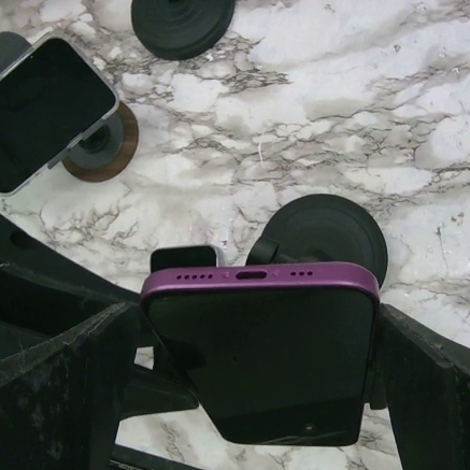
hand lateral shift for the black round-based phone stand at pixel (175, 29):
Left 0.087 meters.
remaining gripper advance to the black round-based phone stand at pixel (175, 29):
0.373 meters.
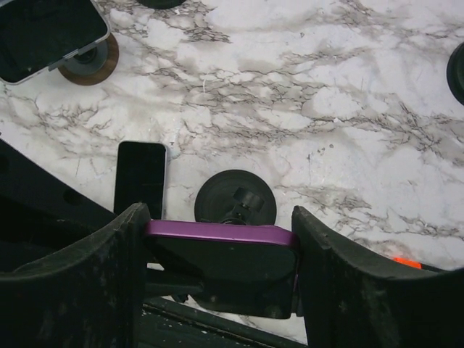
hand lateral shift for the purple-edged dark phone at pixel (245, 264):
Right 0.011 meters.
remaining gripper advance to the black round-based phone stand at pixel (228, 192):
0.152 meters.
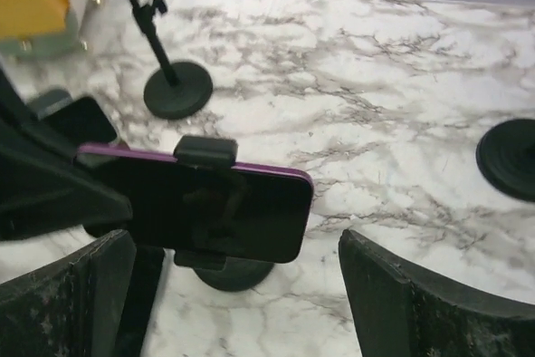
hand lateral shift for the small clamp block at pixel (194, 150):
Left 0.024 meters.
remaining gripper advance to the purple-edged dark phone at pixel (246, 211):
0.049 meters.
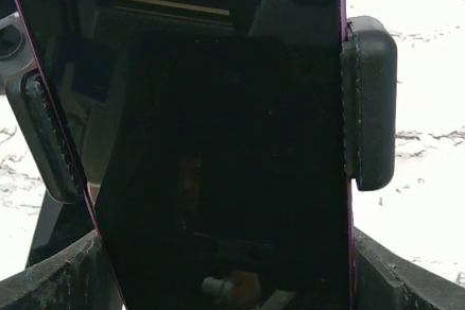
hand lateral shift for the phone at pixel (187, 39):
Left 0.007 meters.
